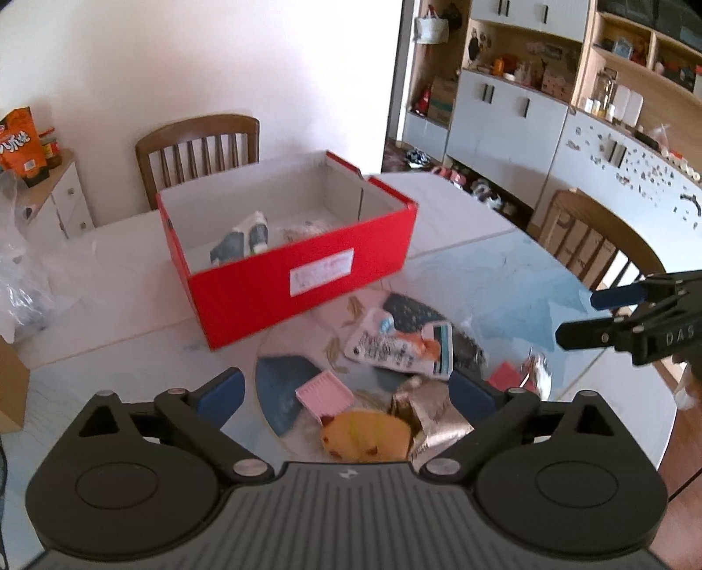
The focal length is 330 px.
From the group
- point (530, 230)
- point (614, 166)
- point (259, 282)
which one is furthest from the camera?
point (530, 230)

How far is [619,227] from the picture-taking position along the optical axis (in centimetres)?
68.1

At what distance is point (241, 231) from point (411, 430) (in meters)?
0.31

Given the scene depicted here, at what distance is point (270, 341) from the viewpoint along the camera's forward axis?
355mm

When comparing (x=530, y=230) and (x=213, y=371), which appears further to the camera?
(x=530, y=230)

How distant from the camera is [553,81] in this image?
1556mm

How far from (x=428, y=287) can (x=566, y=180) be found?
1925 mm

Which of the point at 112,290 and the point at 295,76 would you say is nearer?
the point at 112,290

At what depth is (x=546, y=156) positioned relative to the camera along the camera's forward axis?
1749mm

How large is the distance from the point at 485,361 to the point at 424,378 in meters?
0.07

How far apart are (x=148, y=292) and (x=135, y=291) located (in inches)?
0.86

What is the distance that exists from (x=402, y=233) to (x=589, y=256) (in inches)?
32.21

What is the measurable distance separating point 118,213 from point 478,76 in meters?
2.50

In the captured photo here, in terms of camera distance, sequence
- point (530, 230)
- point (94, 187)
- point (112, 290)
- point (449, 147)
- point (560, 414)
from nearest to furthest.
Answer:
1. point (560, 414)
2. point (112, 290)
3. point (94, 187)
4. point (530, 230)
5. point (449, 147)

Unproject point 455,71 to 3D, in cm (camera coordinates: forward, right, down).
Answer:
(222.0, 92.0, -188.4)

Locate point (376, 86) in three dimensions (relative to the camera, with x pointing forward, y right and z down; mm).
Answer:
(1180, 121, -864)

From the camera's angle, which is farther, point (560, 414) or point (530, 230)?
point (530, 230)

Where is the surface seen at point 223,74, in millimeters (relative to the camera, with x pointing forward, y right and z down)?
(896, -429, -757)

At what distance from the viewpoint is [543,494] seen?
0.148ft

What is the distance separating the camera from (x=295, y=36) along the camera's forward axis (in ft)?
2.95

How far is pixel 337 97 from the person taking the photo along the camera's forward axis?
3.774 ft

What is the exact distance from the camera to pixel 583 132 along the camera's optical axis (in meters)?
1.43

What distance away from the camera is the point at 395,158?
9.279 ft
